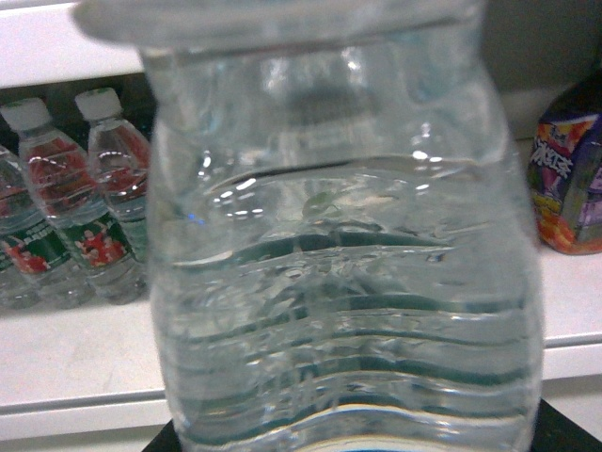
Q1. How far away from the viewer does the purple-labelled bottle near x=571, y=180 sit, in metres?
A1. The purple-labelled bottle near x=571, y=180 sits about 0.363 metres away.

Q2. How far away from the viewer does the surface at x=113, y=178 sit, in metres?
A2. The surface at x=113, y=178 sits about 0.332 metres away.

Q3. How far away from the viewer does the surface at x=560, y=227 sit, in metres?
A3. The surface at x=560, y=227 sits about 0.387 metres away.

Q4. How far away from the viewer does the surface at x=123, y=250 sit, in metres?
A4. The surface at x=123, y=250 sits about 0.389 metres away.

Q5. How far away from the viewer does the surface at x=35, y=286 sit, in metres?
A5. The surface at x=35, y=286 sits about 0.408 metres away.

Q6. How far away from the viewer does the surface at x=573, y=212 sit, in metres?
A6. The surface at x=573, y=212 sits about 0.373 metres away.

